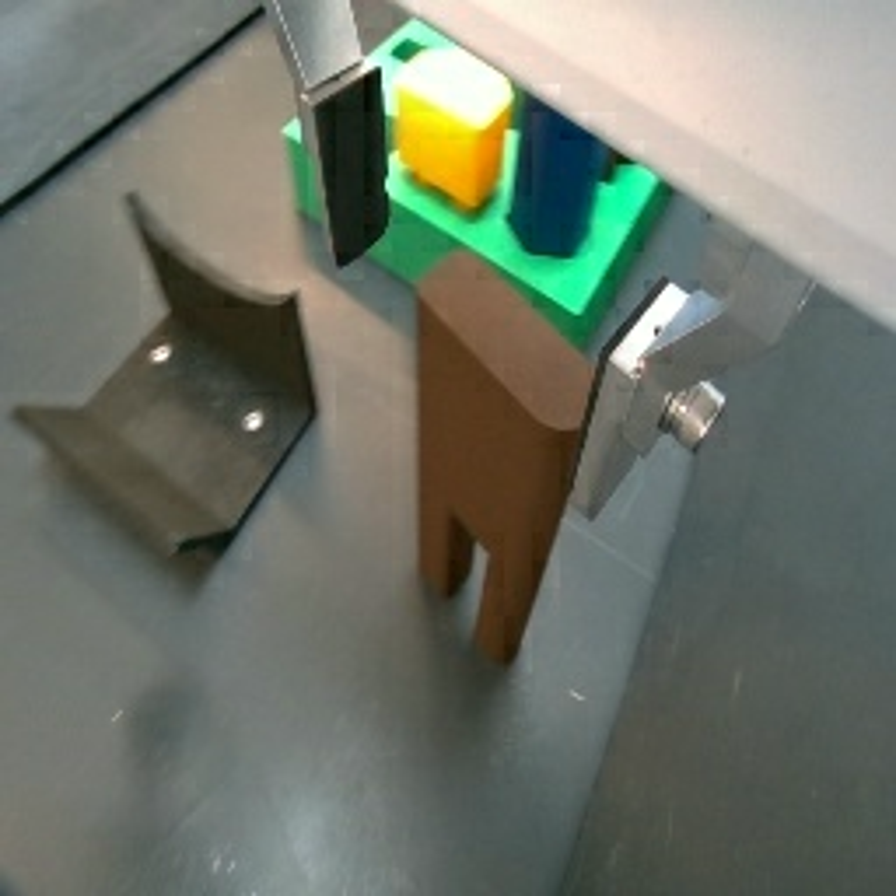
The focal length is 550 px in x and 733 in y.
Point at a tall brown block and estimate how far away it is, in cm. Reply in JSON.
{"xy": [502, 393], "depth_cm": 15.8}
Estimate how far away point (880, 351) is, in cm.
27.3
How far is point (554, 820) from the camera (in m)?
0.243
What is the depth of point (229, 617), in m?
0.280
